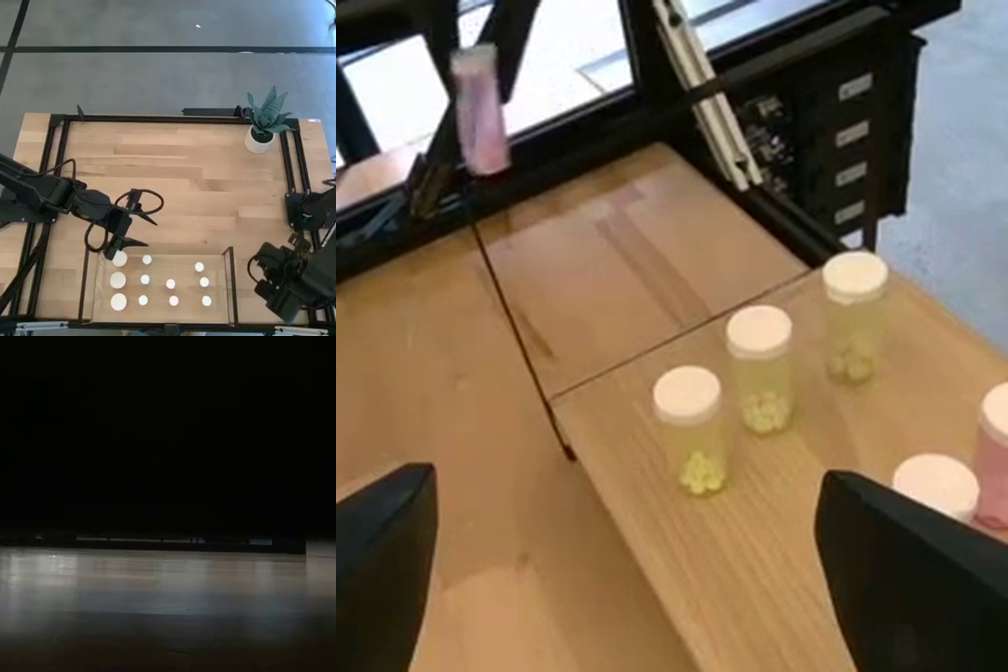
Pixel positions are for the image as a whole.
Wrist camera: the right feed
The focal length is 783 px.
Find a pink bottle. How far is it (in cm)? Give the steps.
Location: (481, 111)
Edge pixels: (471, 47), (487, 174)
Size in the image = √((487 − 471)² + (174 − 47)²) = 128 px
True size ≈ 7.1 cm
Distance from the camera = focal length × true size ÷ size in the image = 783 × 7.1 ÷ 128 = 43.4 cm
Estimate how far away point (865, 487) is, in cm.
9.6
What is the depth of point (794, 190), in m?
0.734
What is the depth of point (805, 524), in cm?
32.9
